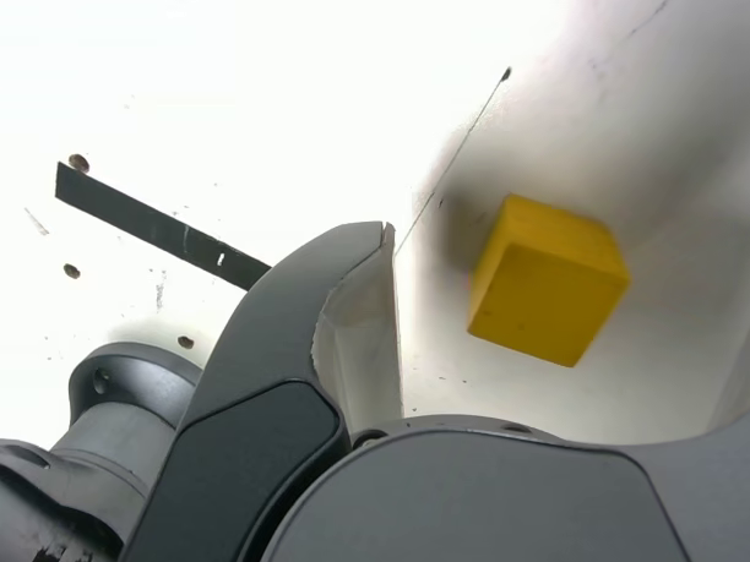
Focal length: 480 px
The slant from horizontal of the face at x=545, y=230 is 89°.
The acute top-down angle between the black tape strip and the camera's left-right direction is 25°.
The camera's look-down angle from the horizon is 55°.
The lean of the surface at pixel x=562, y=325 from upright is 89°.
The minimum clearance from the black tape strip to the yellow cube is 93 millimetres.
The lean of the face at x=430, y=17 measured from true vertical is 90°.
